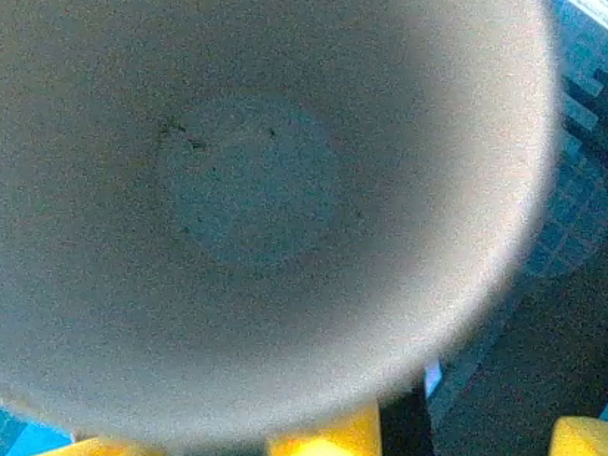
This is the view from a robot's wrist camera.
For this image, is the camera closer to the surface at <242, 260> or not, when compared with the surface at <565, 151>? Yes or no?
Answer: yes
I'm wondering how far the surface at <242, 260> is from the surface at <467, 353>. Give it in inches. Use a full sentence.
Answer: The surface at <467, 353> and the surface at <242, 260> sit about 26.4in from each other.
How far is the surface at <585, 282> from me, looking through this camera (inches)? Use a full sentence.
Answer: Seen from the camera, the surface at <585, 282> lies at a depth of 28.7in.
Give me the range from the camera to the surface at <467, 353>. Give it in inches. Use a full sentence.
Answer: The depth of the surface at <467, 353> is 28.7in.
